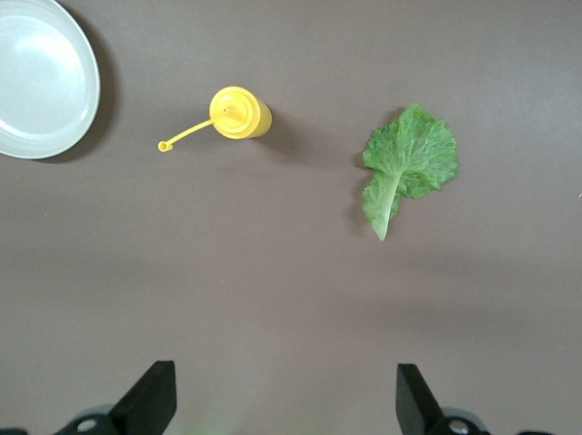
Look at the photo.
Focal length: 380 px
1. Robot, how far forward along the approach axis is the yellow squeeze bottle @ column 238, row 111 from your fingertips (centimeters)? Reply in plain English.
The forward distance from the fingertips along the gripper's axis to the yellow squeeze bottle @ column 238, row 111 is 19.9 cm.
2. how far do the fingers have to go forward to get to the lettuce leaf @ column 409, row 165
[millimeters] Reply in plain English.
Moving straight along its axis, the tool tip reaches the level of the lettuce leaf @ column 409, row 165 after 335 mm.
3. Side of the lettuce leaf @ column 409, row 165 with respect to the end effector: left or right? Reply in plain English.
The side of the gripper that the lettuce leaf @ column 409, row 165 is on is the right.
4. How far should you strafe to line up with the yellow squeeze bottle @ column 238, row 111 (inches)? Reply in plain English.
I need to move sideways to line up with the yellow squeeze bottle @ column 238, row 111, and the move is 2.2 in left.
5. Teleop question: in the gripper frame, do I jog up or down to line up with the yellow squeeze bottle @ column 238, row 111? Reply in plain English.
For pointing at the yellow squeeze bottle @ column 238, row 111, the required vertical shift in the gripper frame is up.
